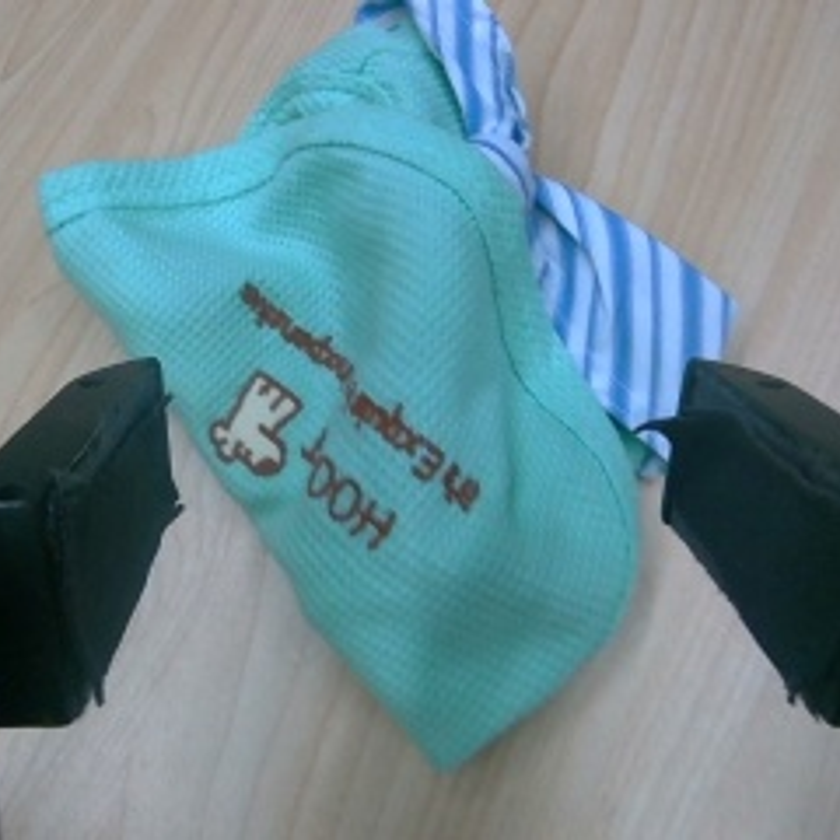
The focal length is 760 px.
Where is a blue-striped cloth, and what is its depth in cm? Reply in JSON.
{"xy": [638, 309], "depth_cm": 18.6}
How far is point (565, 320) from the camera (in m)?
0.193
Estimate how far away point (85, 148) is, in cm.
25.3
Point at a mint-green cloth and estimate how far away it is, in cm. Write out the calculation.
Location: (299, 260)
Opposite edges: (234, 145), (590, 652)
Size in the image = sqrt((590 - 234)**2 + (652 - 145)**2) = 620 px
Physical size ~ 15.8 cm
Distance = focal length * physical size / size in the image = 760 * 15.8 / 620 = 19.4 cm
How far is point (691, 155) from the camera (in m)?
0.214
